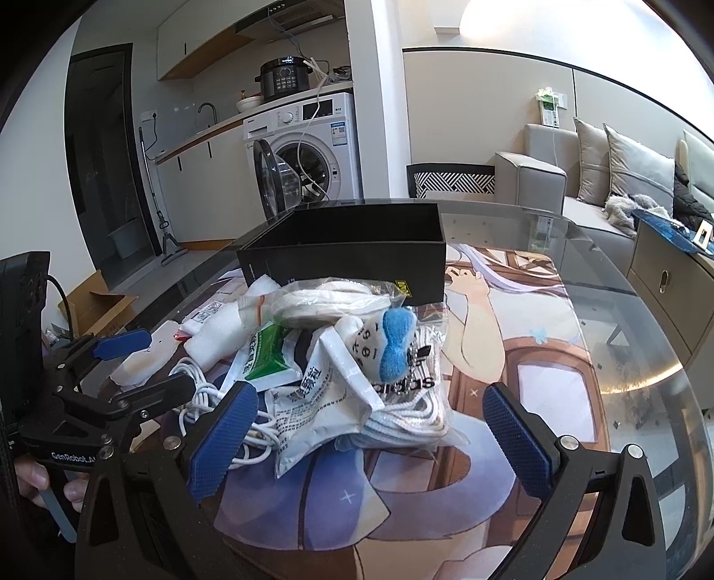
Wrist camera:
Query: What's the camera's distance to the point at (337, 319)? Use a full sentence.
Result: The scene depth at the point at (337, 319) is 17.3 centimetres.
Query: Estimate depth: the point at (394, 165). Use a full sentence.
Result: The point at (394, 165) lies at roughly 117.7 centimetres from the camera.
Query: Which is farther out, the point at (367, 173) or the point at (228, 412)? Use a full sentence.
Result: Of the point at (367, 173) and the point at (228, 412), the more remote from the camera is the point at (367, 173).
Query: Distance of the point at (415, 429) from camera < 30 centimetres?
Result: Yes.
Query: Tell me how far into the scene the point at (442, 187) sits, measured from the camera. Use a full sentence.
Result: The camera sees the point at (442, 187) at a depth of 151.1 centimetres.
Query: what depth is the point at (243, 196) at
Use a full sentence.
Result: The camera is separated from the point at (243, 196) by 145.6 centimetres.
Query: Find the distance between the point at (415, 429) and the point at (394, 165). Use a full sentence.
Result: The distance of the point at (415, 429) from the point at (394, 165) is about 129.2 centimetres.
Query: need distance the point at (367, 173) to the point at (442, 187)
Use a full sentence.
Result: The Euclidean distance from the point at (367, 173) to the point at (442, 187) measures 60.8 centimetres.
